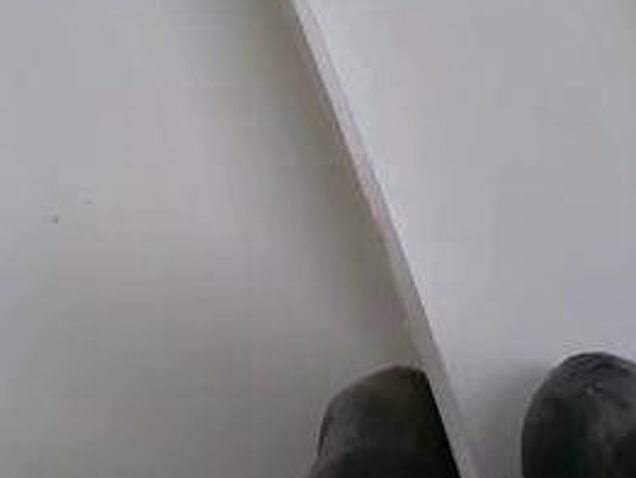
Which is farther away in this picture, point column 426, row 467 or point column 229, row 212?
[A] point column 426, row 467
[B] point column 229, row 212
B
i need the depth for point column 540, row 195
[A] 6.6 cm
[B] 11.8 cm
B
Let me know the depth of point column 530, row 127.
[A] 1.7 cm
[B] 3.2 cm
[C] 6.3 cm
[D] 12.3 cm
D
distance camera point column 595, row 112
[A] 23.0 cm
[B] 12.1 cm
B
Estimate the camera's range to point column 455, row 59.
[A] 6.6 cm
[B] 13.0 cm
B
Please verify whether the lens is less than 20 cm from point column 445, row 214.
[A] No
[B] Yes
B
